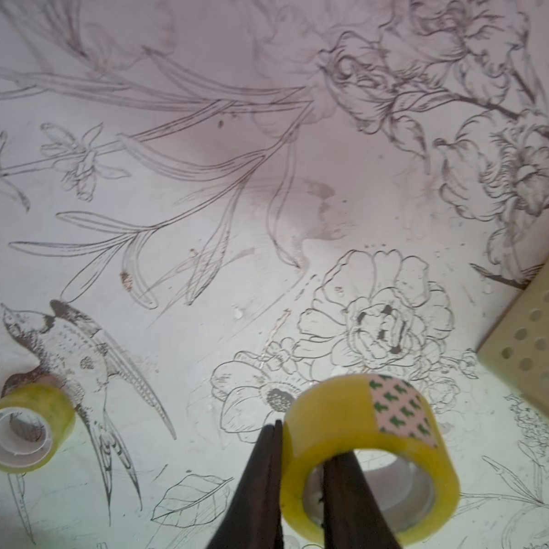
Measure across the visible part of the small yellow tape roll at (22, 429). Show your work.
True size ≈ 4.1 cm
Edge pixels: (2, 398), (48, 460)
Apparent size = √((48 − 2)² + (460 − 398)²) = 77 px
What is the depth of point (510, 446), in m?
0.248
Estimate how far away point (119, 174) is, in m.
0.171
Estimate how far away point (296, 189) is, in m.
0.187
